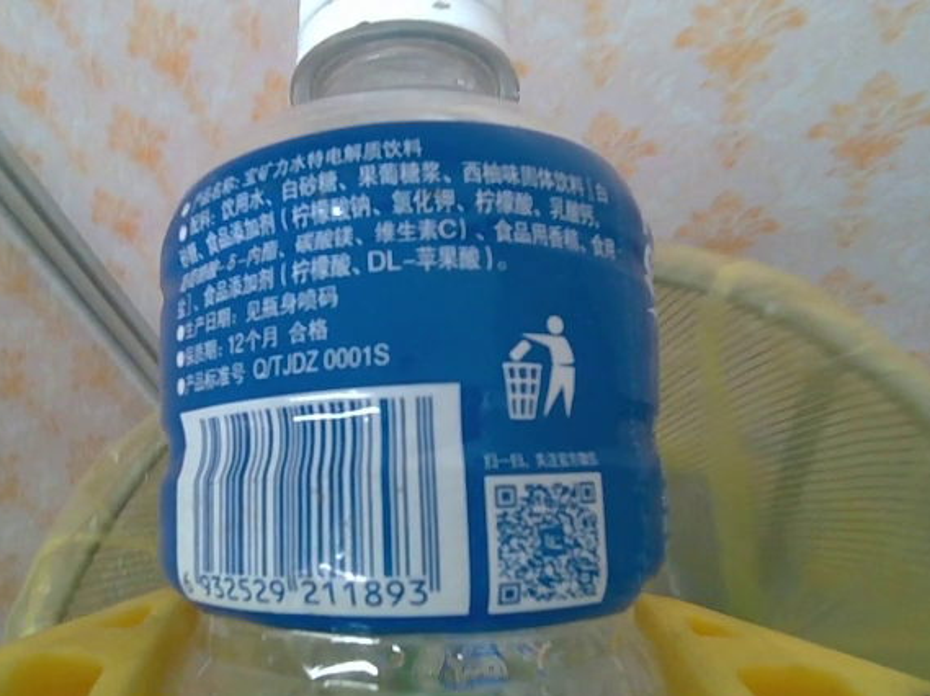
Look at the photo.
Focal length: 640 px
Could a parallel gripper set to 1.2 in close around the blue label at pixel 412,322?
No.
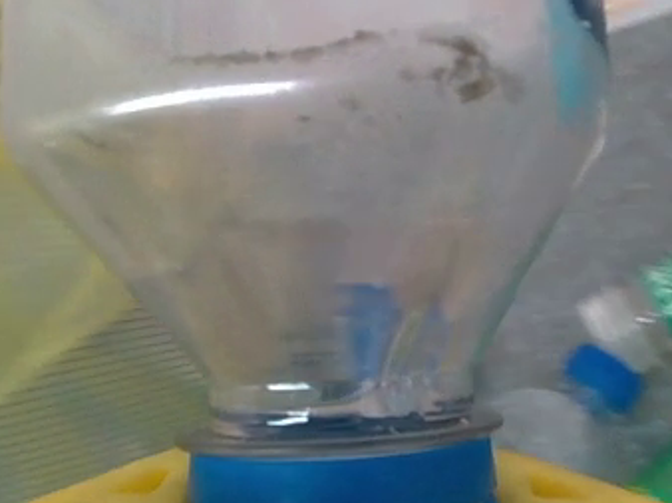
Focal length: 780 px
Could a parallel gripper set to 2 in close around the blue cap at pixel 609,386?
Yes.
